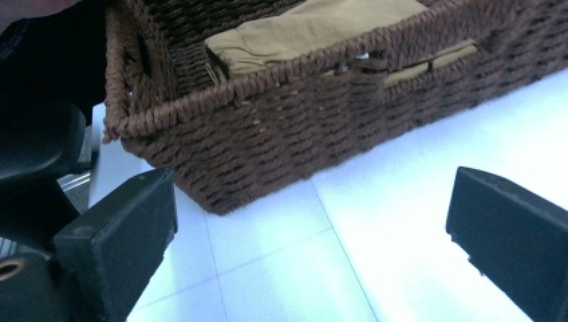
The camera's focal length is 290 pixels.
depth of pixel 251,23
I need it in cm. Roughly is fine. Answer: 31 centimetres.
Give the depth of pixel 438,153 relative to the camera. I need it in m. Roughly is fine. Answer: 0.23 metres.
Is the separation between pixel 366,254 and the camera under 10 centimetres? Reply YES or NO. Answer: NO.
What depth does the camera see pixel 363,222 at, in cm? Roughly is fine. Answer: 21 centimetres.
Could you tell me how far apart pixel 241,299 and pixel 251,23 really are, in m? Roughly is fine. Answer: 0.26 metres.
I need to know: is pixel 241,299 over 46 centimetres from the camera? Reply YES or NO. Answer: NO.
